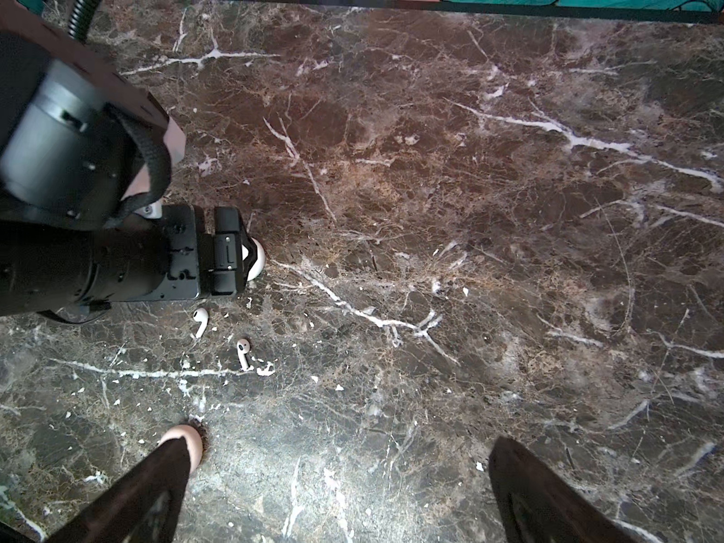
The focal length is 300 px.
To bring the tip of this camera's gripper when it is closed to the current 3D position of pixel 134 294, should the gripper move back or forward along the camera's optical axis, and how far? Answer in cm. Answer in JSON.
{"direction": "forward", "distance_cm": 9.4}

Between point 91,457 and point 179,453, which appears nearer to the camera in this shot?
point 179,453

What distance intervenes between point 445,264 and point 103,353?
1.392ft

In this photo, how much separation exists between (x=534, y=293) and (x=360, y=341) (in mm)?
183

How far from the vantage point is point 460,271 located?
334 millimetres

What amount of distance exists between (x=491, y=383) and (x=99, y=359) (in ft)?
1.50

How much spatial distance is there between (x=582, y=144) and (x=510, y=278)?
159 millimetres

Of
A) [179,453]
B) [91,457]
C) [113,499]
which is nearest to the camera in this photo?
[113,499]

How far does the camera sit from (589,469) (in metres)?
0.29

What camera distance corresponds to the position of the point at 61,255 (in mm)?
135

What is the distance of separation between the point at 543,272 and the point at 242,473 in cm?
37.1

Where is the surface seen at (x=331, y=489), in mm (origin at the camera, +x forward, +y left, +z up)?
(300, 32, -207)

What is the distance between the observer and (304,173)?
0.38 m

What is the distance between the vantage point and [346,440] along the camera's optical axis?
12.12 inches

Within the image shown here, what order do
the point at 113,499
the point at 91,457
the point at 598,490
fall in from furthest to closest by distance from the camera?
the point at 91,457
the point at 598,490
the point at 113,499

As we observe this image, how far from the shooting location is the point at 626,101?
1.168 ft

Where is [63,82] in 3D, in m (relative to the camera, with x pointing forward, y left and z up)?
(0.097, 0.102, 0.061)

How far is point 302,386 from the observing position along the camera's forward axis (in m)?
0.32

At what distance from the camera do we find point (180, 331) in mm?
347

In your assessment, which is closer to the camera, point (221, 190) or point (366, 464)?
point (366, 464)

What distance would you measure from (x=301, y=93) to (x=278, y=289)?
0.802 ft

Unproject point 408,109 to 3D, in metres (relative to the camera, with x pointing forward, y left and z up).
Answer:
(0.379, -0.054, 0.183)

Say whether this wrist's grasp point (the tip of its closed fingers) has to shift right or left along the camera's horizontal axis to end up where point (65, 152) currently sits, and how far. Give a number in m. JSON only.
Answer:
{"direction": "left", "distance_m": 0.101}

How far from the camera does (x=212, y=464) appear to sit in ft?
1.03

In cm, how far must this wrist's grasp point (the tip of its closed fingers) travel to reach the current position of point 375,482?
25.1

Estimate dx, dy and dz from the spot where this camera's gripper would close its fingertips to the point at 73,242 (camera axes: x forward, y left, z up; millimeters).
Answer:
(49, 136, 67)
